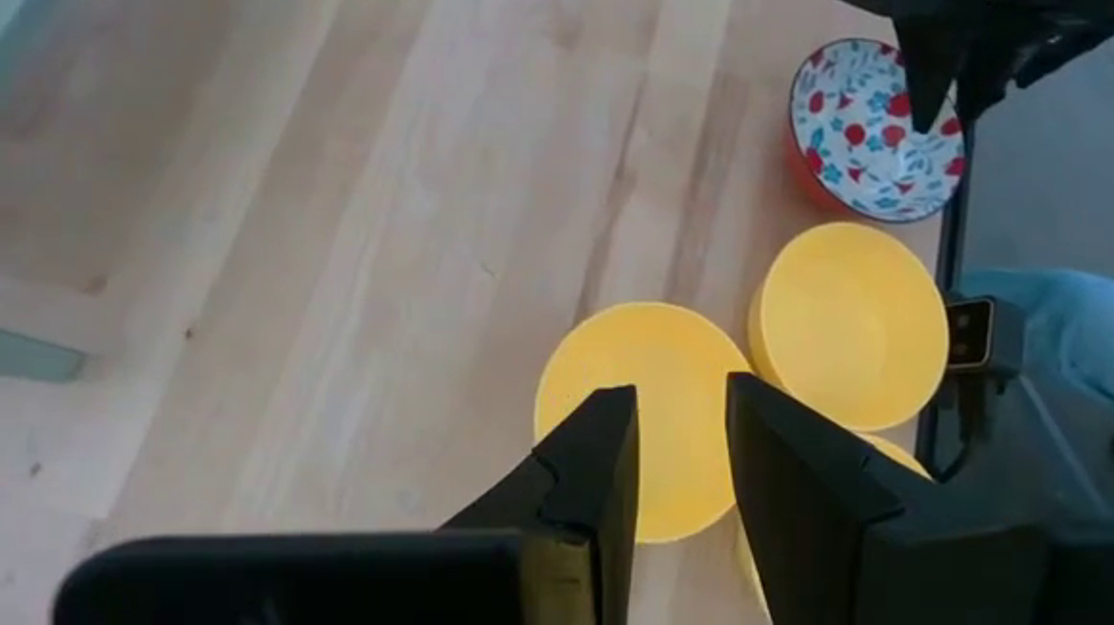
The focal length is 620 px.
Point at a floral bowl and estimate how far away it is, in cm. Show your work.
Location: (873, 127)
Edge pixels: (788, 125), (964, 135)
Size in pixels = sqrt((964 - 788)^2 + (135 - 125)^2) = 176 px
Actual size: about 10.6 cm
Depth = focal length * actual size / size in pixels = 620 * 10.6 / 176 = 37.3 cm
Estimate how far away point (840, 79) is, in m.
0.39
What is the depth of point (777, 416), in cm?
8.6
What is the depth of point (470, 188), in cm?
35.7
